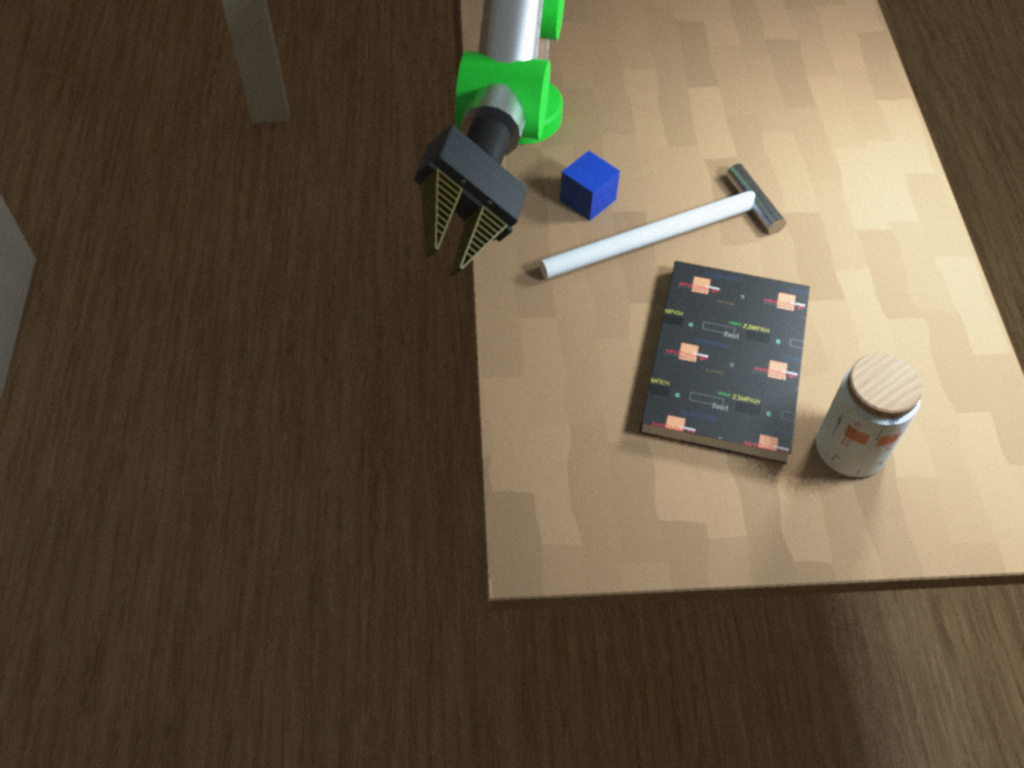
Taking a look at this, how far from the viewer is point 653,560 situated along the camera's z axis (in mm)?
1149

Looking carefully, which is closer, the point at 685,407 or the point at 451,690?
the point at 685,407

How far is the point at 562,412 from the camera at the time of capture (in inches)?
49.29

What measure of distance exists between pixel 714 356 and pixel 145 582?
3.978 feet

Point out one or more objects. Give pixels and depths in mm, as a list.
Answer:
- hammer (674,225): 1386 mm
- book (728,362): 1267 mm

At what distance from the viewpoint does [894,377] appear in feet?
3.668

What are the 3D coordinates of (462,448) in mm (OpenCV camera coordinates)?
(-98, 128, 2133)

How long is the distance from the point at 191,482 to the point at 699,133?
1185mm

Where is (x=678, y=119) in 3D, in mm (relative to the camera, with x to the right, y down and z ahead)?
(237, -377, 1530)

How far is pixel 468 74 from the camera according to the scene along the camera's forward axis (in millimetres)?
1149

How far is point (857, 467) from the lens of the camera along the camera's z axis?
1185 mm

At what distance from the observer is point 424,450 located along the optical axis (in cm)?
212.9

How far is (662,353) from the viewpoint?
50.11 inches

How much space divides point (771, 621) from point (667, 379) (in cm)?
86.2

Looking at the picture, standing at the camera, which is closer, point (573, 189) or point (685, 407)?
point (685, 407)

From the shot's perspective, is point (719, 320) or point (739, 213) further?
point (739, 213)

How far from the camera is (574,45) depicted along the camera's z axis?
1617 millimetres

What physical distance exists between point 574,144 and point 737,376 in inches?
17.46
